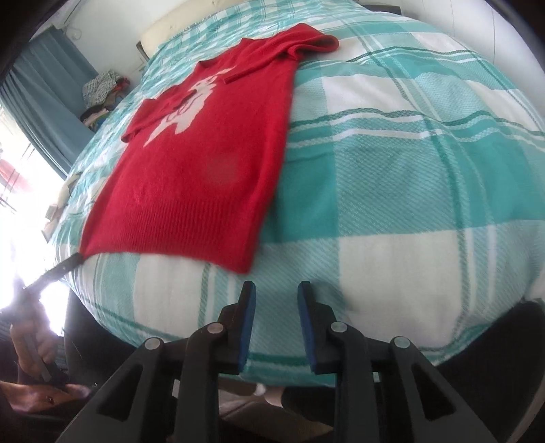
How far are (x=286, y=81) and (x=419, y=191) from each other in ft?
0.557

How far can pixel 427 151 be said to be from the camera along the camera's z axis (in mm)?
96

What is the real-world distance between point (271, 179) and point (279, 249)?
45mm

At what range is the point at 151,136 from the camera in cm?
25.2

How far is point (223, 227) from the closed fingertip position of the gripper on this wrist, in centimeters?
5.2

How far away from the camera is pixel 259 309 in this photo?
0.109 m

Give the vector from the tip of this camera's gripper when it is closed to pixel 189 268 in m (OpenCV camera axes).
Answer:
(-0.058, -0.013, 0.002)

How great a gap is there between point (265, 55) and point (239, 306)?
338 millimetres

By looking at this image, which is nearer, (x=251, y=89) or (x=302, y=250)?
(x=302, y=250)

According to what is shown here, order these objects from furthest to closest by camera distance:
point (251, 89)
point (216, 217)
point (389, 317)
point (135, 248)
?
point (251, 89) → point (135, 248) → point (216, 217) → point (389, 317)

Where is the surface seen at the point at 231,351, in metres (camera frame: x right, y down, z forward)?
(-0.015, 0.042, 0.066)

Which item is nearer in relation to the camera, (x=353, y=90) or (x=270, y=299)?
(x=270, y=299)

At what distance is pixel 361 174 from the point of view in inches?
4.31

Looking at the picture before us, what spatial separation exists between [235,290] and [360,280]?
0.068 m

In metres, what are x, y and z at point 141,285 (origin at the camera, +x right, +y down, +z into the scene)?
(-0.108, 0.043, 0.143)

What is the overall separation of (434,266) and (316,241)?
66mm

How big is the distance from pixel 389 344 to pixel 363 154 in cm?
10.3

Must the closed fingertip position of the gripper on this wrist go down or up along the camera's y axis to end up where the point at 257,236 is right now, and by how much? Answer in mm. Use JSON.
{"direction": "up", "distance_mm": 34}

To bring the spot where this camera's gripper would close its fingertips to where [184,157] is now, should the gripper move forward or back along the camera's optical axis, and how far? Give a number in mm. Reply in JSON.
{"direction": "forward", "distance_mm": 44}

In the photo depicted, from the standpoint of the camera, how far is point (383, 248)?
3.79 inches

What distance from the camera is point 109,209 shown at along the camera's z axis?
21.2 cm

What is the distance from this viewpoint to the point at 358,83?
0.141 metres

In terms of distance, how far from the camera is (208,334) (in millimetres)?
70

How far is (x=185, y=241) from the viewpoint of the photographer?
137 millimetres

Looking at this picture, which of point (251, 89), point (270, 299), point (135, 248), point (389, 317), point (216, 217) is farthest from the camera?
point (251, 89)

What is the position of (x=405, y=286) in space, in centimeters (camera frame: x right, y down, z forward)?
(6.4, 2.6, 8.6)
